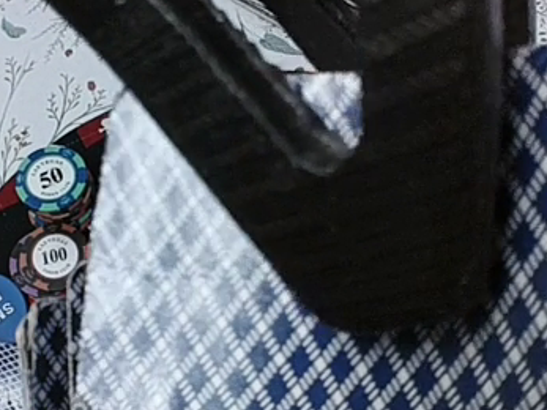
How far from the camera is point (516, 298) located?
4.7 centimetres

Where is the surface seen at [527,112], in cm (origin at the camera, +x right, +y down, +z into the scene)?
(2.4, -0.8, 4.6)

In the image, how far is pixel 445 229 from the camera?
48 millimetres

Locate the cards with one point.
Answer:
(390, 404)

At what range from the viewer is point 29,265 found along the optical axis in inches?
10.54

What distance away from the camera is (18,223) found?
284 millimetres

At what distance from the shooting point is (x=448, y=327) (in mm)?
50

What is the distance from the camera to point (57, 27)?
0.358 m

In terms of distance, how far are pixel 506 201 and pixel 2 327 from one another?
0.273m

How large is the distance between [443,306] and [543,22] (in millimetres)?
529

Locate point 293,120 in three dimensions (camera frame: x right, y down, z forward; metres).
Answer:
(0.002, -0.008, 0.053)

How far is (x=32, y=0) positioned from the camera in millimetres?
367

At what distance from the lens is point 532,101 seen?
0.046 m
